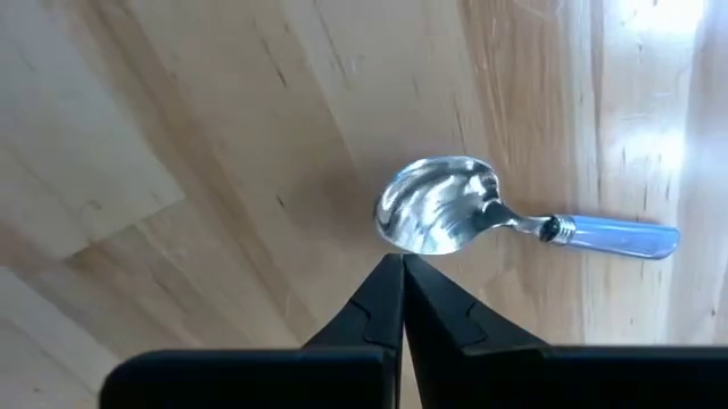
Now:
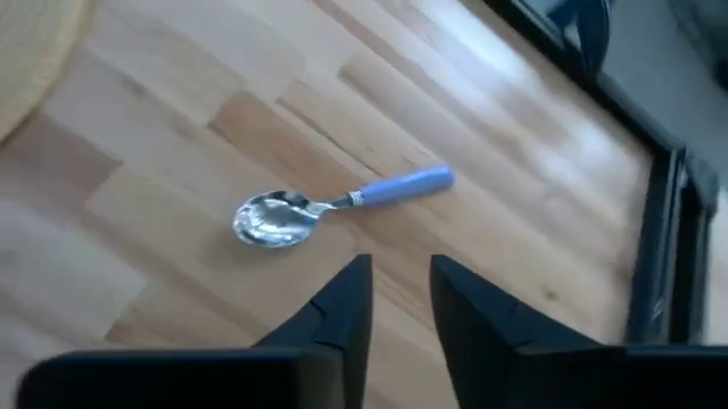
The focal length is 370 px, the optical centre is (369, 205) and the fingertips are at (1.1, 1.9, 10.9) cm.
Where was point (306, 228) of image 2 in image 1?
[464, 240]
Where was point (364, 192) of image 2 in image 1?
[577, 227]
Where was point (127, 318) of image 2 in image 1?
[118, 248]
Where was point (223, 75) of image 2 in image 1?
out of view
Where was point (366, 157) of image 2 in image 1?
[610, 165]
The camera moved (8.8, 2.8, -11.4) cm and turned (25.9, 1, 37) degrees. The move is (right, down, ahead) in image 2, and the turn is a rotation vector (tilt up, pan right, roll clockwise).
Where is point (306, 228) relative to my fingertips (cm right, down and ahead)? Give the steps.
Same point in image 1: (464, 240)
Lens distortion: small
With the camera's turn undone = (464, 240) rotated by (-25.9, -1, -37) degrees = (526, 340)
Disparity in x = 526 - 306 = 220 px
Pixels from centre = 526 - 369 = 157 px
Depth = (focal length · move right - pixels from centre · move ahead) / disparity = (370 · 8.8 - 157 · (-11.4)) / 220 = (3256 - (-1789.8)) / 220 = 5045.8 / 220 = 22.9 cm
Right of the camera = (x - centre x) · depth / focal length = (306 - 369) · 22.9 / 370 = -3.9 cm
Down from the camera = (y - centre y) · depth / focal length = (228 - 205) · 22.9 / 370 = 1.4 cm
From the fingertips = (right, down, depth) - fingertips = (-3.9, 1.4, 22.9) - (1.1, 1.9, 10.9) = (-5.0, -0.5, 12.0) cm
Between the fingers? no
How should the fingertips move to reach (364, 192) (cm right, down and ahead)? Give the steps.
Same point in image 1: (577, 227)
Lens distortion: small
With the camera's turn undone = (577, 227) rotated by (-25.9, -1, -37) degrees = (602, 255)
Disparity in x = 602 - 364 = 238 px
Pixels from centre = 602 - 369 = 233 px
Depth = (focal length · move right - pixels from centre · move ahead) / disparity = (370 · 8.8 - 233 · (-11.4)) / 238 = (3256 - (-2656.2)) / 238 = 5912.2 / 238 = 24.8 cm
Right of the camera = (x - centre x) · depth / focal length = (364 - 369) · 24.8 / 370 = -0.3 cm
Down from the camera = (y - centre y) · depth / focal length = (192 - 205) · 24.8 / 370 = -0.9 cm
From the fingertips = (right, down, depth) - fingertips = (-0.3, -0.9, 24.8) - (1.1, 1.9, 10.9) = (-1.4, -2.8, 13.9) cm
Between the fingers? no
